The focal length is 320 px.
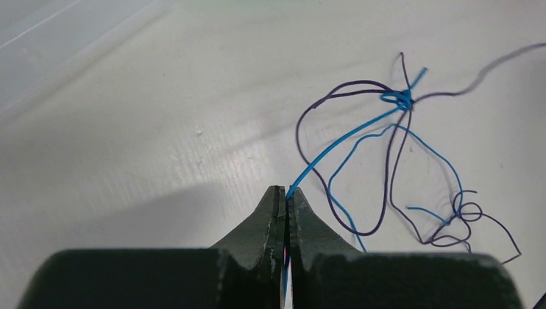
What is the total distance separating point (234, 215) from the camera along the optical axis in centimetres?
20.7

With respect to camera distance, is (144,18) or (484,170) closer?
(144,18)

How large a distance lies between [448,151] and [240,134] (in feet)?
0.68

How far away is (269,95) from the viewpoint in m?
0.22

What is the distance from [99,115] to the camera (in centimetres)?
17.9

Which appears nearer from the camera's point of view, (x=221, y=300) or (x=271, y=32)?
(x=221, y=300)

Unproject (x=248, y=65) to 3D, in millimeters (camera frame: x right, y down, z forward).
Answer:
(-16, -60, 217)

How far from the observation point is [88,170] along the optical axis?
175 millimetres

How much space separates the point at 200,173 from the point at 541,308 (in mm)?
422

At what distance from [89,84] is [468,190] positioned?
32.2 centimetres

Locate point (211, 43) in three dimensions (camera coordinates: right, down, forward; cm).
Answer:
(-3.9, -7.1, 20.8)

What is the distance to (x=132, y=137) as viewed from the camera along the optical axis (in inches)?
7.29

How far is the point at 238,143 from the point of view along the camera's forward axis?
211mm

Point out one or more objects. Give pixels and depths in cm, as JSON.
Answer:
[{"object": "knot", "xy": [400, 100], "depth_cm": 27.4}]

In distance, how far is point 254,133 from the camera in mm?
216

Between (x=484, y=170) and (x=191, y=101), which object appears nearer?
(x=191, y=101)

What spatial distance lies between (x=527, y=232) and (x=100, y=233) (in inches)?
16.70

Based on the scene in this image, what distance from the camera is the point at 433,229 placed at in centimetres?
28.2
